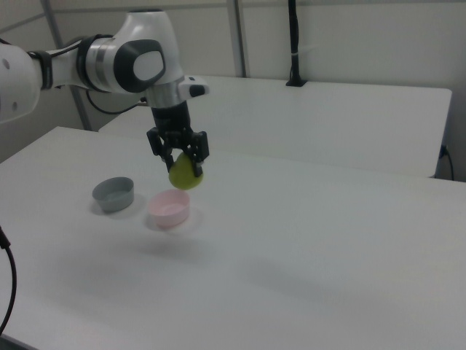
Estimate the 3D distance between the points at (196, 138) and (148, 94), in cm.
12.9
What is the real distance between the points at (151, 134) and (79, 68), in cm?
22.1
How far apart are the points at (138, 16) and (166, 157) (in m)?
0.315
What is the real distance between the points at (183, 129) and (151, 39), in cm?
19.8
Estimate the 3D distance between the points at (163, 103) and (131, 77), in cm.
11.6
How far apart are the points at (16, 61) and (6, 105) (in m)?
0.061
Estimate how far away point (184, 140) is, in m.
0.929
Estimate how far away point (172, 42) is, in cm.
83.3
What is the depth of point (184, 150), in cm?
93.6
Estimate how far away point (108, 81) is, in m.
0.770
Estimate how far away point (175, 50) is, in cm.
84.3
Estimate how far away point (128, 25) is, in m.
0.784
